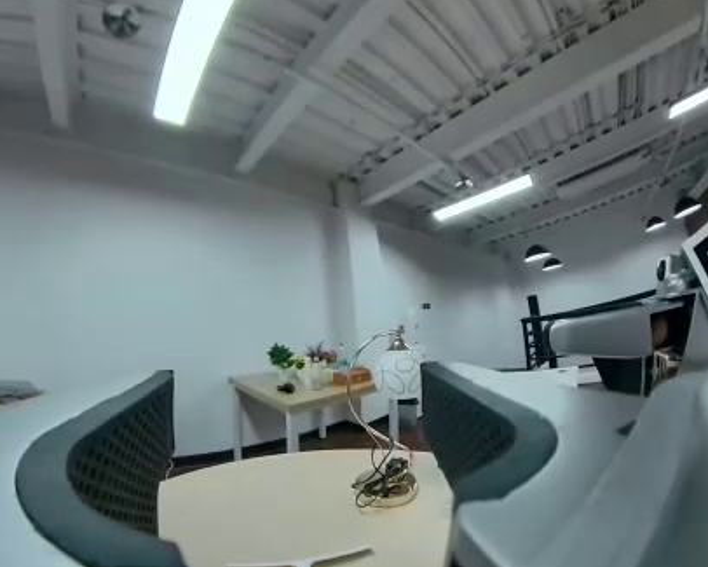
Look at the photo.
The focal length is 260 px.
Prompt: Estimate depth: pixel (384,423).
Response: 303 centimeters.

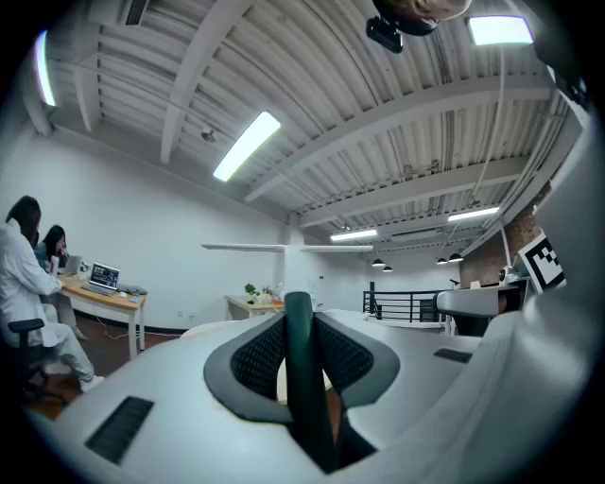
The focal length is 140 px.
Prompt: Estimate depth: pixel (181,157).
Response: 187 centimeters.

